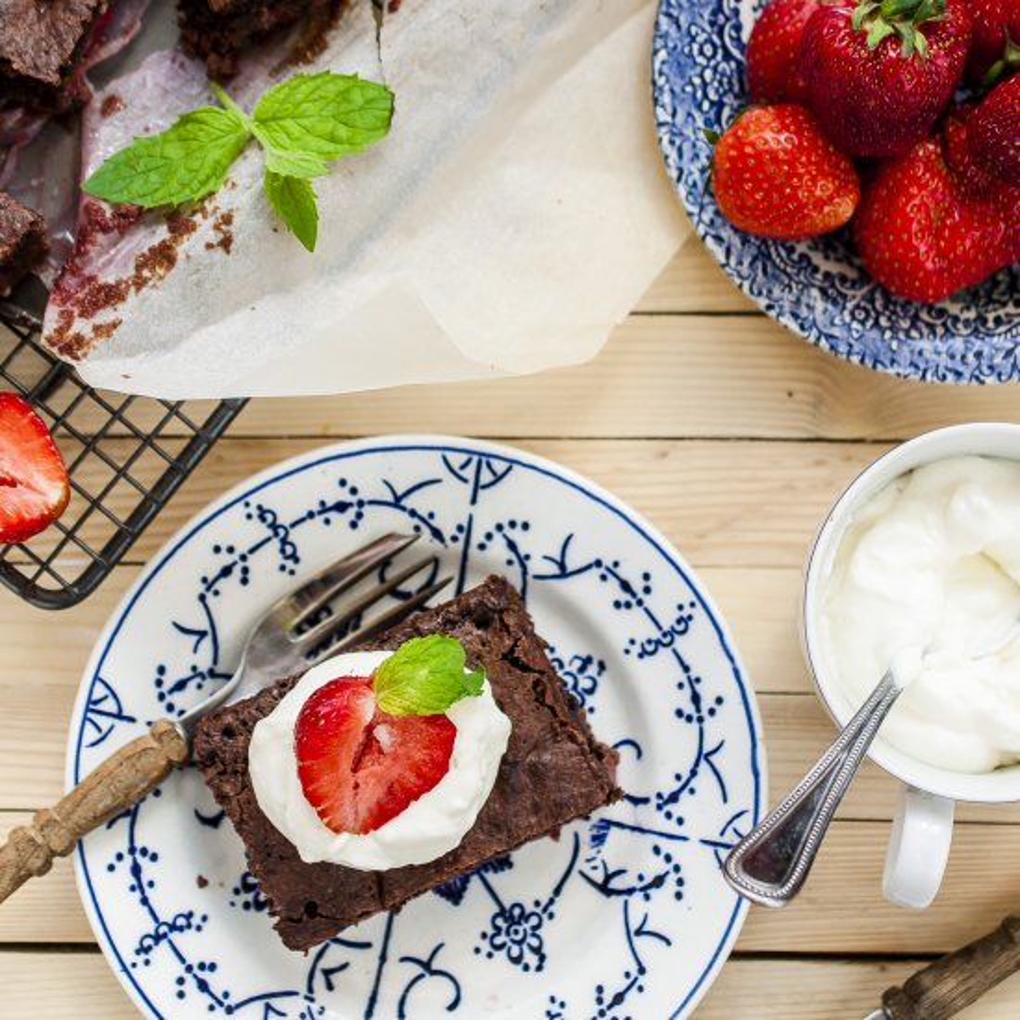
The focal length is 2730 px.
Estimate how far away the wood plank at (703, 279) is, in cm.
71.8
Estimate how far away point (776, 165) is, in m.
0.68
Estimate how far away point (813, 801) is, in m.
0.66
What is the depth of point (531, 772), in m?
0.69
